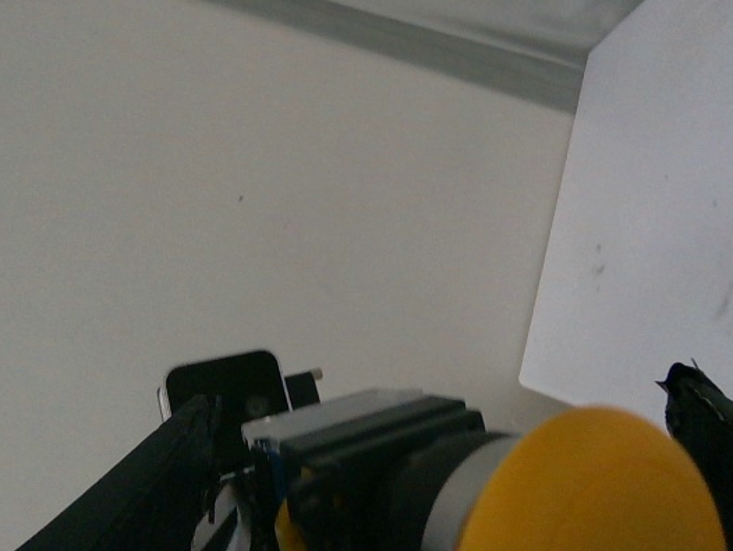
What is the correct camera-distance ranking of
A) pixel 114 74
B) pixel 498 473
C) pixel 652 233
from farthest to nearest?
pixel 114 74, pixel 652 233, pixel 498 473

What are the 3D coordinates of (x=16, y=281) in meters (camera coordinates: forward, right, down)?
(0.707, -0.447, 0.007)

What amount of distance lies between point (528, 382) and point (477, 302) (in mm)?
128

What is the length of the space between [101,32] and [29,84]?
0.364 ft

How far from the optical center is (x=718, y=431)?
8.4cm

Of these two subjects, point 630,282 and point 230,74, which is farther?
point 230,74

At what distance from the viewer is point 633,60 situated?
24.94 inches

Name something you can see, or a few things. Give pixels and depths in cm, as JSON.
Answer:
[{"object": "cap", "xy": [595, 509], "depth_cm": 6.3}]

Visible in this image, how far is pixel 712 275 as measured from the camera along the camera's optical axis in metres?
0.427

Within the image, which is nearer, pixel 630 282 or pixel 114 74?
pixel 630 282

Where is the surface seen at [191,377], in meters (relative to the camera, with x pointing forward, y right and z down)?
(0.213, -0.067, 0.039)

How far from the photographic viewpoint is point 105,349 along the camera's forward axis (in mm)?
720

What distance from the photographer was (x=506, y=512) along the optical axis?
0.065m

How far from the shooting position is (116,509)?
0.230ft

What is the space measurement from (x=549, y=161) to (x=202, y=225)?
48.6 centimetres

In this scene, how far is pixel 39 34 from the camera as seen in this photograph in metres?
0.702

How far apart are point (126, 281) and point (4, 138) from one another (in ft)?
0.767

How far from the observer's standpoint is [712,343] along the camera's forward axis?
409 mm
